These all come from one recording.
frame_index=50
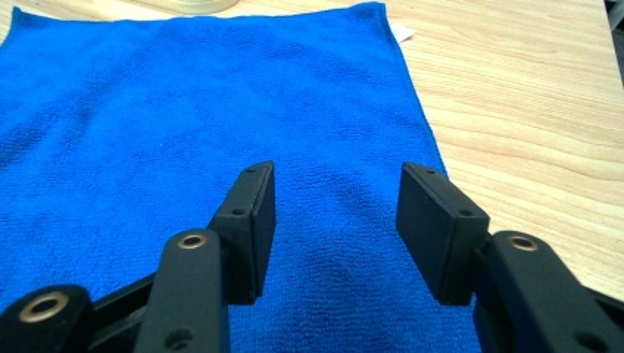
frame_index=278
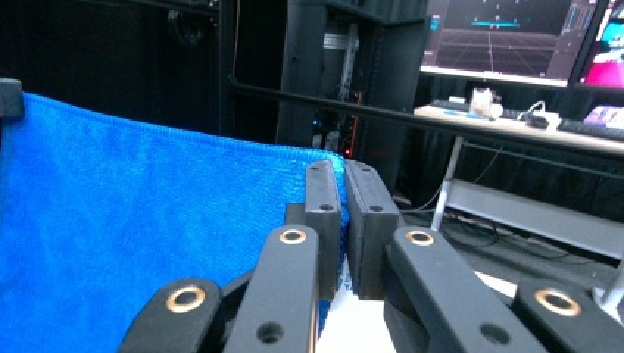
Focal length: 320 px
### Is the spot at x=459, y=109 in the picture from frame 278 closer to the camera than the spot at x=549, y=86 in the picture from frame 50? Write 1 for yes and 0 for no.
0

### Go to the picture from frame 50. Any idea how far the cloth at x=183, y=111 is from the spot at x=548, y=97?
around 23 cm

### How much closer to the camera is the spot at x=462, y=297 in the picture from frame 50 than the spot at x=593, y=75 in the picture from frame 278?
113 cm

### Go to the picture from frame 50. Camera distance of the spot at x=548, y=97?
around 21 cm

